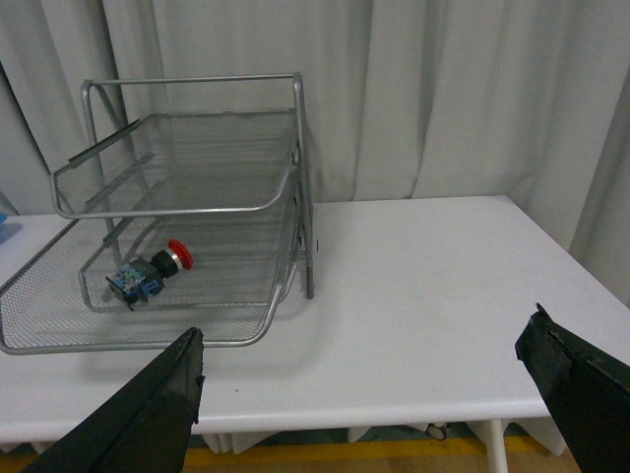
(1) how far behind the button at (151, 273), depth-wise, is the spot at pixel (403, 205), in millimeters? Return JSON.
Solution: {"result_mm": 362}
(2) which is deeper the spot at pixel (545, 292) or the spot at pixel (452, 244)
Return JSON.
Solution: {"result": "spot at pixel (452, 244)"}
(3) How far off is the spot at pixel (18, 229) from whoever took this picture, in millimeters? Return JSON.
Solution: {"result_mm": 699}
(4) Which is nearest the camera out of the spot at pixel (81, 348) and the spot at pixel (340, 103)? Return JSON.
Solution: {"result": "spot at pixel (81, 348)"}
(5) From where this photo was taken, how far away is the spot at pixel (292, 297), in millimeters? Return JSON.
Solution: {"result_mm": 519}
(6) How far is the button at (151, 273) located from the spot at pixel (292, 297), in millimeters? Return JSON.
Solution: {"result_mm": 197}
